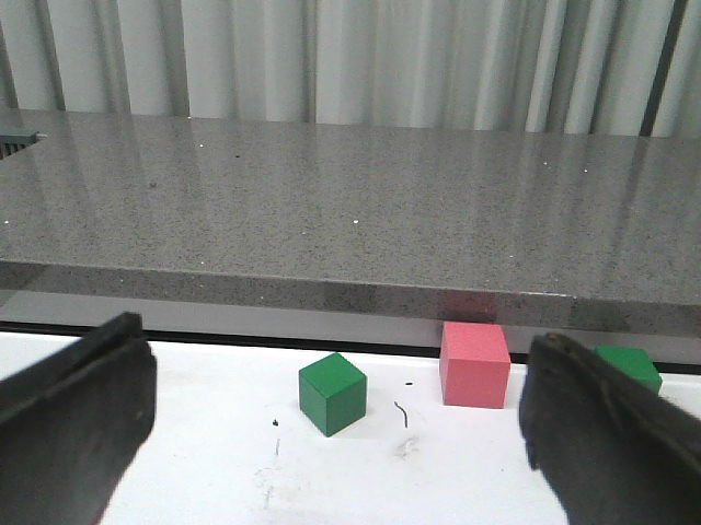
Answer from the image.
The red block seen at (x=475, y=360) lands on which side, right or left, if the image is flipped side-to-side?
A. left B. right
A
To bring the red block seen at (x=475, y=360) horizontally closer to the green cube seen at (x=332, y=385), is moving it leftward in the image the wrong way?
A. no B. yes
A
